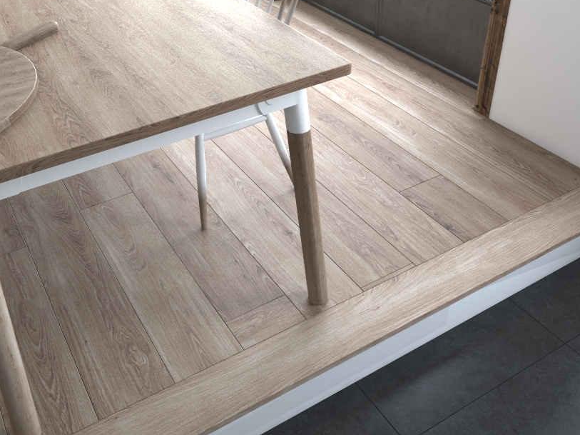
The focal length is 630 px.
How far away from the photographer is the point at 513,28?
2.38 meters

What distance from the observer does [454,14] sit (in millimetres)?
2806

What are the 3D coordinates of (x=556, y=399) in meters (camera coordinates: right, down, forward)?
(0.72, 0.49, 1.76)

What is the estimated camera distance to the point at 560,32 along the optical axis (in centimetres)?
222

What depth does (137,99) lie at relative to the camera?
1.27 m

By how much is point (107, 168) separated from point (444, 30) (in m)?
1.65

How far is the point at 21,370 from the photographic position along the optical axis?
1403 millimetres

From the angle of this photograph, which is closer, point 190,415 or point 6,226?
point 190,415

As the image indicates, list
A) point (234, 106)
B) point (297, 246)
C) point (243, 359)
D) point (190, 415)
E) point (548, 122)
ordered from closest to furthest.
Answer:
point (234, 106)
point (190, 415)
point (243, 359)
point (297, 246)
point (548, 122)

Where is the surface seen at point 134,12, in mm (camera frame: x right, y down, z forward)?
(-424, -555, 1666)

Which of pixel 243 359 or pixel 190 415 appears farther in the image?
pixel 243 359

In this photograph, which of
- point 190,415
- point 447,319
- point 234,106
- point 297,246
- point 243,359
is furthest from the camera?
point 297,246

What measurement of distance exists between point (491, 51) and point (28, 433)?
2.09 meters

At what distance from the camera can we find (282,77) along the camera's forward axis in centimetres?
134

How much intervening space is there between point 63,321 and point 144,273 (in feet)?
0.91

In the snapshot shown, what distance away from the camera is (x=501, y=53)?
2473mm

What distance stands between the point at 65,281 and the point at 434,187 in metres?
1.29

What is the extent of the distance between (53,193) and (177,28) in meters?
1.01

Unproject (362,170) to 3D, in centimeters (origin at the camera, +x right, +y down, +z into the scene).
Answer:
(27, -18, 237)

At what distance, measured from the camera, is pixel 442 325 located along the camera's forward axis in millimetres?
1911

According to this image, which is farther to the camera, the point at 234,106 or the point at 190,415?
the point at 190,415

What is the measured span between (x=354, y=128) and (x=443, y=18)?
0.75 metres

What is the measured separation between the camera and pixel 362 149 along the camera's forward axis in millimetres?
2485
